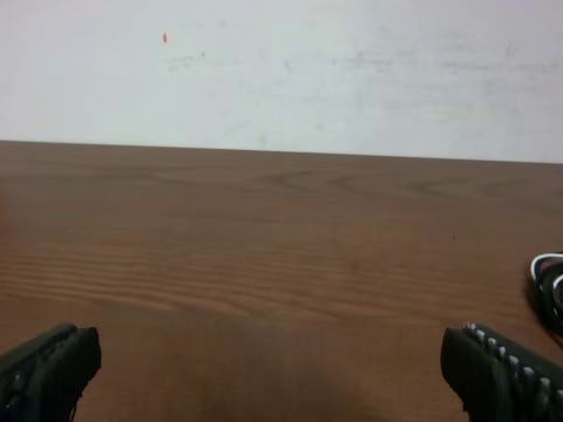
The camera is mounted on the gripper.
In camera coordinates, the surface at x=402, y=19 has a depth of fifty-two centimetres.
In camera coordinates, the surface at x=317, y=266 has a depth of thirty-eight centimetres.
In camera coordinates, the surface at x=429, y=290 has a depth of thirty-six centimetres.
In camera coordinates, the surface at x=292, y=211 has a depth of forty-seven centimetres.
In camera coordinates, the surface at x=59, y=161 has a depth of fifty-eight centimetres.
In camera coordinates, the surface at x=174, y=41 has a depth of fifty-five centimetres.
